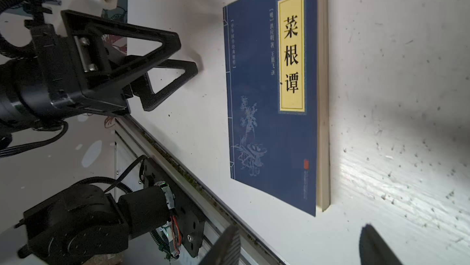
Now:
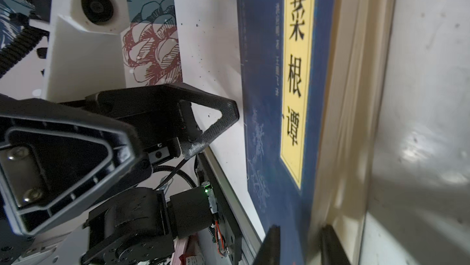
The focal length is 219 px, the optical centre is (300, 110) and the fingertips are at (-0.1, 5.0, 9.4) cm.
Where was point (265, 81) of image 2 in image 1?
[258, 73]
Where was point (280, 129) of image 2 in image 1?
[279, 92]
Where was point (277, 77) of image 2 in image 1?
[273, 63]
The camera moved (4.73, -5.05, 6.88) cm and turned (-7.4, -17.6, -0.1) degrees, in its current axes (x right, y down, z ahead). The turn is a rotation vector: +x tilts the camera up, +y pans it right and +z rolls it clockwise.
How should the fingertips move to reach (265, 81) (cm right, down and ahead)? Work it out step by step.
Match in image 1: (258, 73)
Lens distortion: small
With the camera's turn undone = (258, 73) rotated by (7.4, 17.6, 0.1) degrees = (326, 43)
Parallax in x = 326 - 265 = 61 px
Pixels from centre = 326 - 300 = 26 px
Depth = (focal length · move right - pixels from centre · move ahead) / parallax = (219 · 4.73 - 26 · 6.88) / 61 = (1035.87 - 178.88) / 61 = 856.99 / 61 = 14.0 cm
Right of the camera ≈ -2.3 cm
Down from the camera ≈ -1.7 cm
From the fingertips = (right, down, depth) - fingertips = (-2.3, -1.7, 14.0) - (-0.1, 5.0, 9.4) = (-2.2, -6.7, 4.6) cm
If I closed now, would that point be between the fingertips? no
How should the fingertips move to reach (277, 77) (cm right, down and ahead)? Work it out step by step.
Match in image 1: (273, 63)
Lens distortion: small
With the camera's turn undone = (273, 63) rotated by (7.4, 17.6, 0.1) degrees = (341, 32)
Parallax in x = 341 - 277 = 64 px
Pixels from centre = 341 - 300 = 41 px
Depth = (focal length · move right - pixels from centre · move ahead) / parallax = (219 · 4.73 - 41 · 6.88) / 64 = (1035.87 - 282.08) / 64 = 753.79 / 64 = 11.8 cm
Right of the camera = (x - centre x) · depth / focal length = (277 - 300) · 11.8 / 219 = -1.2 cm
Down from the camera = (y - centre y) · depth / focal length = (77 - 110) · 11.8 / 219 = -1.8 cm
From the fingertips = (right, down, depth) - fingertips = (-1.2, -1.8, 11.8) - (-0.1, 5.0, 9.4) = (-1.1, -6.8, 2.4) cm
If I closed now, would that point be between the fingertips? no
